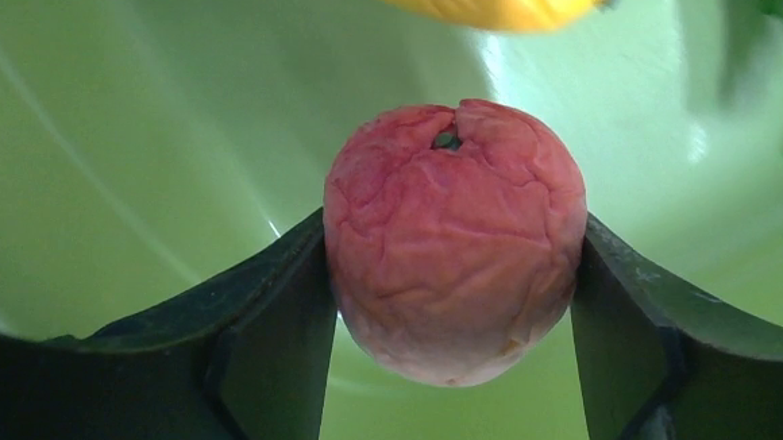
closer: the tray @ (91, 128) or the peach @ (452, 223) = The peach
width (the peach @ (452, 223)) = 0.051 m
